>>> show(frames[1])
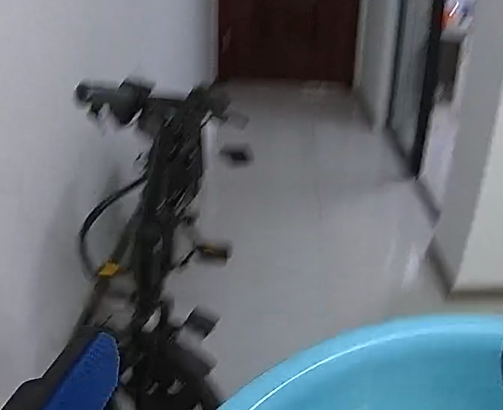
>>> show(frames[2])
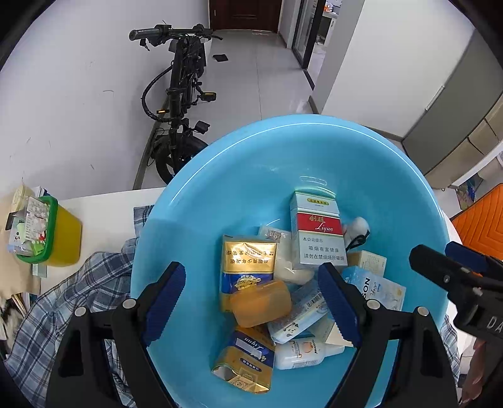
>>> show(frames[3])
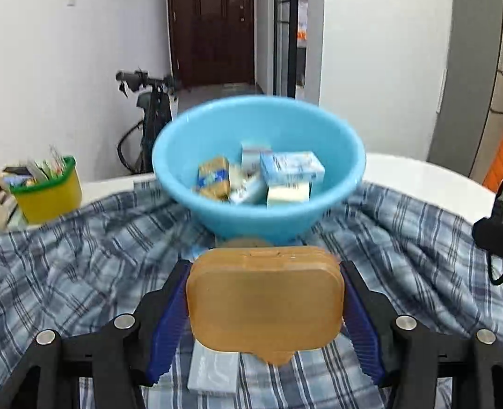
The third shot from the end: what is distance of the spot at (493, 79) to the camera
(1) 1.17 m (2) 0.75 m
(1) 1.17 m
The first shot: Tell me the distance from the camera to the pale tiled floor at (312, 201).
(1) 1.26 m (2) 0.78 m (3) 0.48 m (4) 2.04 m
(4) 2.04 m
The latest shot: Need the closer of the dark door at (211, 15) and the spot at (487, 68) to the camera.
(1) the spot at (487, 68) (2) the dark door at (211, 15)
(1) the spot at (487, 68)
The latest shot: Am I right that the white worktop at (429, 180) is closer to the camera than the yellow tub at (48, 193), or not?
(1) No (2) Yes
(1) No
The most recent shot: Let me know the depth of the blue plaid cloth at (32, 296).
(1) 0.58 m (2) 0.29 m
(2) 0.29 m
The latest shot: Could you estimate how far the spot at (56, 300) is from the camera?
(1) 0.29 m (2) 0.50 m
(1) 0.29 m
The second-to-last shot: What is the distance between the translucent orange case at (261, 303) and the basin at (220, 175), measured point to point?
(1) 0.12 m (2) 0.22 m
(1) 0.12 m
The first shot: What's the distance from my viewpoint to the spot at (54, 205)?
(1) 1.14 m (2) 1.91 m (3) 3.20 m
(1) 1.14 m
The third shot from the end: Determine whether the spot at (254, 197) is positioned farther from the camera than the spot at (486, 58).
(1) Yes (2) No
(1) Yes
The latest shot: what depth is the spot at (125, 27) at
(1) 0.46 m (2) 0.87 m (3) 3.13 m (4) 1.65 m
(4) 1.65 m
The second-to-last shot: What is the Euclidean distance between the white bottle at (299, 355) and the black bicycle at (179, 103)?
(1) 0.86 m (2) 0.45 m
(1) 0.86 m
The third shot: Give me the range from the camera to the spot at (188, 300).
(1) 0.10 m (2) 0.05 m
(1) 0.10 m
